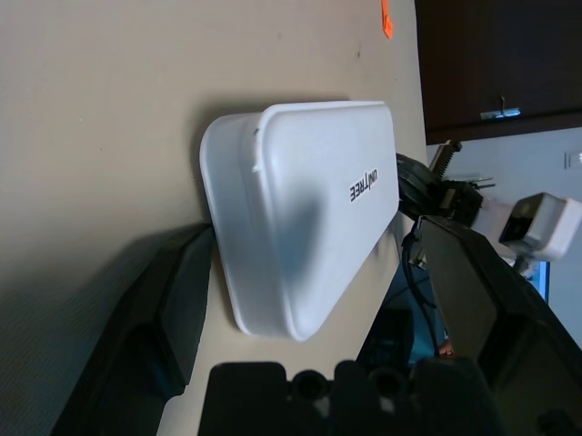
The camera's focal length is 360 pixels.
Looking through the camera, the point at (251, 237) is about 12.4 centimeters away.
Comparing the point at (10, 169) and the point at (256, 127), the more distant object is the point at (256, 127).
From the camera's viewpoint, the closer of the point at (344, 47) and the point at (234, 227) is the point at (234, 227).
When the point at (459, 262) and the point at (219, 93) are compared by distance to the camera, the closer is the point at (459, 262).
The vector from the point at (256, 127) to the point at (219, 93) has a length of 3.8 centimeters.
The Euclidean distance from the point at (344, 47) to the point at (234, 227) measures 21.0 centimeters.
